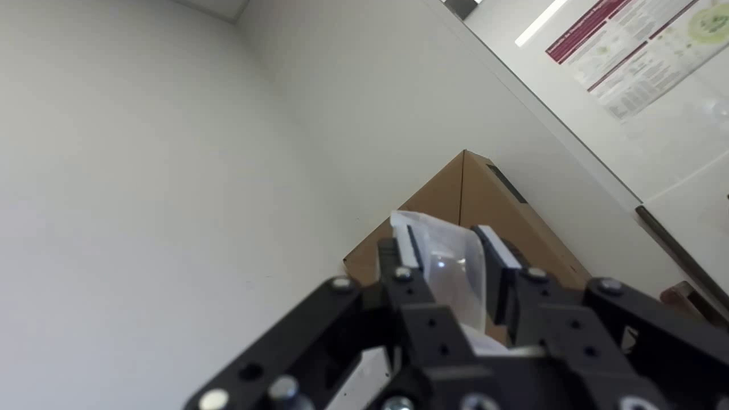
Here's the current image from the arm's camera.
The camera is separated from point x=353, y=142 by 1.53m.
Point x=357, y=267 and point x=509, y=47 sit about 1.72m from each other.
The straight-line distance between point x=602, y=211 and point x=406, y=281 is 1.10m.
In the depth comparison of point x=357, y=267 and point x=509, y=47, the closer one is point x=357, y=267.
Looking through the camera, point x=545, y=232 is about 1.02m away.
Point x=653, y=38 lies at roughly 1.91m from the camera.
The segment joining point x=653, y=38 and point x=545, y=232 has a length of 1.50m.
